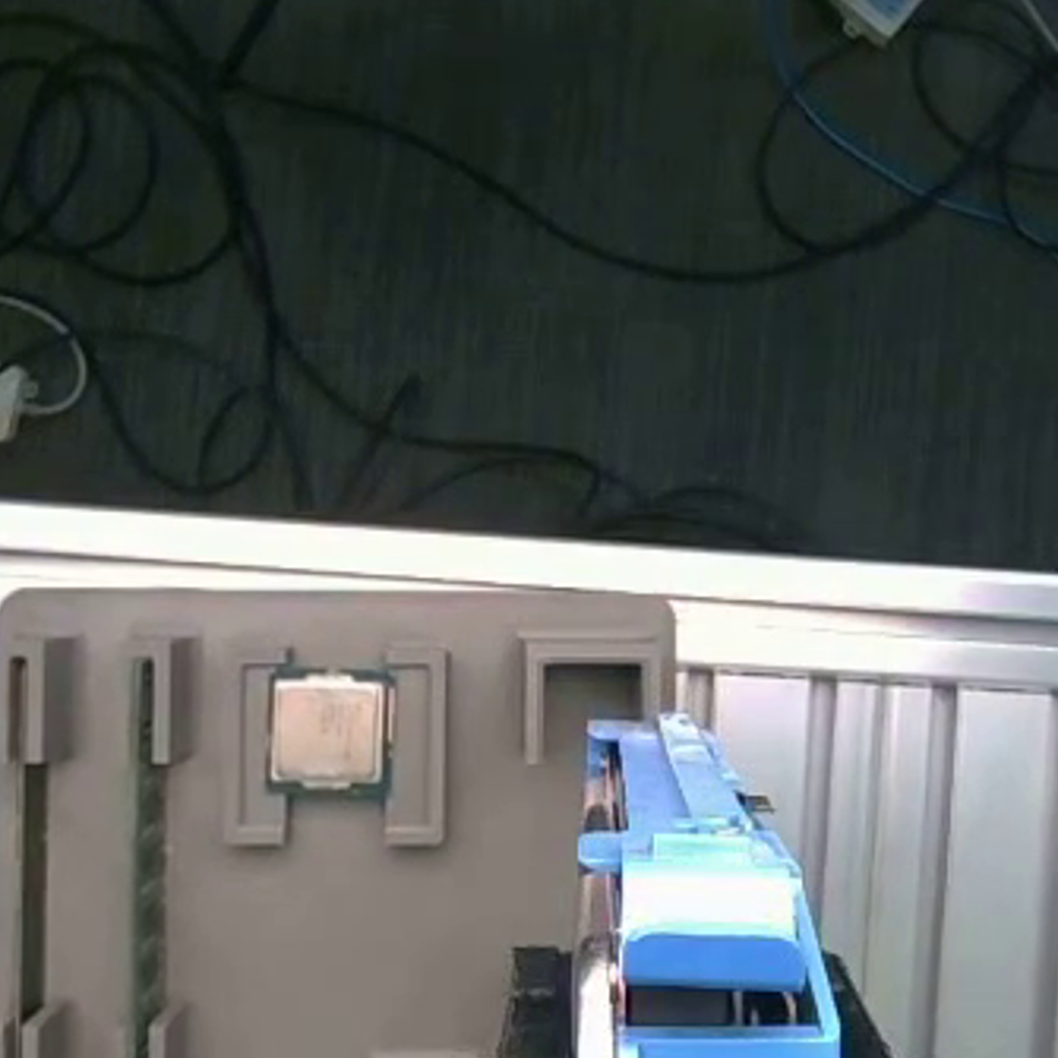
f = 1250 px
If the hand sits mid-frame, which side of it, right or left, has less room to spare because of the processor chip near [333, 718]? left
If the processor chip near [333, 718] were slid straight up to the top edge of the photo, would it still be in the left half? yes
